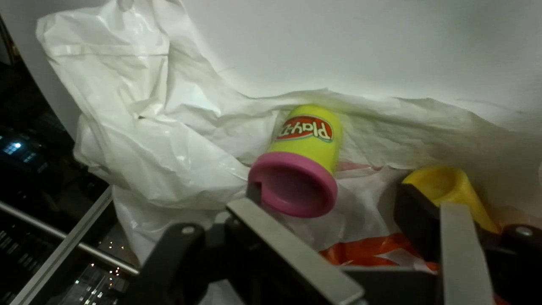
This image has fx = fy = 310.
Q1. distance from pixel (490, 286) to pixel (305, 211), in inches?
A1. 4.1 in

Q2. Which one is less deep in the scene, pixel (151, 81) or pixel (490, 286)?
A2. pixel (490, 286)

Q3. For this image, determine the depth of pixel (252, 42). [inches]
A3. 7.0 in

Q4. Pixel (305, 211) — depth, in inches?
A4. 6.8 in

